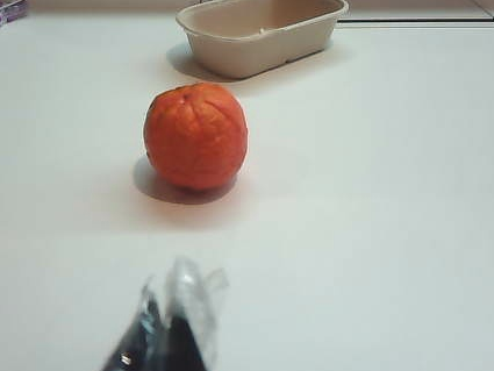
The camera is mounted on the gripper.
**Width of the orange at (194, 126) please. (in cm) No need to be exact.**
7

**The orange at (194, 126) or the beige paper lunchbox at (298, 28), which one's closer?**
orange

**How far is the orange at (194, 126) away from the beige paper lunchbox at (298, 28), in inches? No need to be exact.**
9

